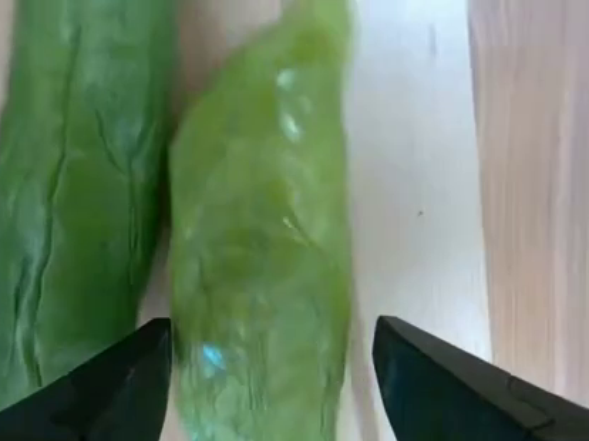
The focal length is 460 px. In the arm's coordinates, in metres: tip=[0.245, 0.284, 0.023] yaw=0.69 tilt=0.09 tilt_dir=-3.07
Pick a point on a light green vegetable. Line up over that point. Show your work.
Light green vegetable: pixel (259, 255)
Going straight down, the gripper lands at: (276, 337)
Error right in the picture ~ -0.004 m
Error up in the picture ~ 0.022 m
Picture right, in the arm's axes = (cos(yaw), sin(yaw)) = (cos(0.69), sin(0.69)) = (0.771, 0.637)
Picture up, in the arm's axes = (-sin(yaw), cos(yaw)) = (-0.637, 0.771)
Move = error right * picture right + error up * picture up = -0.004 * (0.771, 0.637) + 0.022 * (-0.637, 0.771) = (-0.017, 0.014) m
Target = tip + move = (0.245, 0.284) + (-0.017, 0.014) = (0.228, 0.298) m
Distance to move = sqrt((-0.017)**2 + 0.014**2) = 0.022 m
Already lined up (within 0.02 m)? 0.022 >= 0.02, so no
